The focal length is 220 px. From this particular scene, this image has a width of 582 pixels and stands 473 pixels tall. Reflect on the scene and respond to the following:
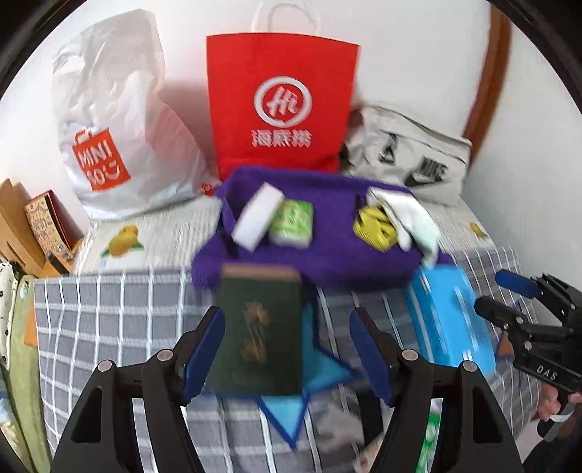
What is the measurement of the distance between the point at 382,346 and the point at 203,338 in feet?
0.237

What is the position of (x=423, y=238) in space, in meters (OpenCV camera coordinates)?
(0.187, -0.019, 0.265)

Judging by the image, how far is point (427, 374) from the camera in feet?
0.189

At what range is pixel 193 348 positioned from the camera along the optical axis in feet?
0.249

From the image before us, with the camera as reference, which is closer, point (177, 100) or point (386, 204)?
point (386, 204)

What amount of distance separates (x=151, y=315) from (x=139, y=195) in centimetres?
18.2

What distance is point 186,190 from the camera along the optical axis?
1.076ft

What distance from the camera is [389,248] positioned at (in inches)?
12.41

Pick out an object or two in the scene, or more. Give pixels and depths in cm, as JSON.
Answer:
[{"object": "red paper bag", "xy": [282, 106], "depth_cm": 29.0}, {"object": "green tissue pack", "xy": [293, 222], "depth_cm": 29.9}, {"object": "purple towel", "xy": [327, 251], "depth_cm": 30.4}, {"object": "dark green box", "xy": [260, 335], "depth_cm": 17.2}, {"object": "blue cloth", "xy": [291, 408], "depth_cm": 18.5}, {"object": "white sponge", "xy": [256, 217], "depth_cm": 25.5}]

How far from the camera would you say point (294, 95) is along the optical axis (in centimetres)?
27.9

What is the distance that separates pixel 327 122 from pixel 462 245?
36.0cm

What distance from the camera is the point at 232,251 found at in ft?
0.904

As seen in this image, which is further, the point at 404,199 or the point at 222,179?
the point at 222,179

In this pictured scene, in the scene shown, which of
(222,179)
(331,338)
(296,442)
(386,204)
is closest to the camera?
(296,442)

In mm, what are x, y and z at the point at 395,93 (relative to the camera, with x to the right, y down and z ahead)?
(261, -382, 388)

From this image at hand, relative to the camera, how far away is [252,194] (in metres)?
0.365

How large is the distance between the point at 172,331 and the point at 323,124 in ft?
1.212

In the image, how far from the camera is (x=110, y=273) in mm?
229
